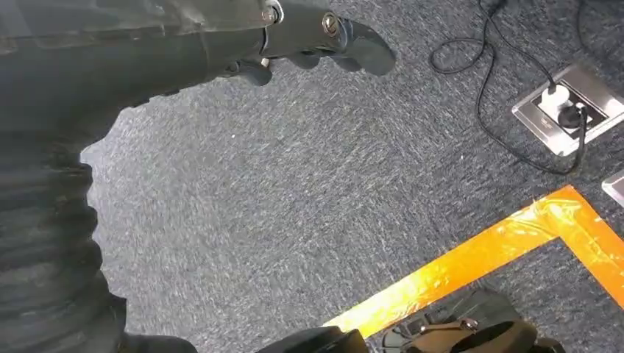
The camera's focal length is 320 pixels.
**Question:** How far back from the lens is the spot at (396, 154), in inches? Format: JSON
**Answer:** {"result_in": 24.0}

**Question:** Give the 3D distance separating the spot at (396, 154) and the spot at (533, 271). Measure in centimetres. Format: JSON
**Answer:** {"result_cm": 28.9}

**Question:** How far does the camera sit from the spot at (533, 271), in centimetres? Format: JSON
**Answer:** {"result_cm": 46.8}

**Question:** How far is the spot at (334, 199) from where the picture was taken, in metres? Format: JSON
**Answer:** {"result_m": 0.657}

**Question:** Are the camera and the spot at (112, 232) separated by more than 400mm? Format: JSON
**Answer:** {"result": true}

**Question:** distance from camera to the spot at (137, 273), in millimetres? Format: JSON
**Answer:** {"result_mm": 923}

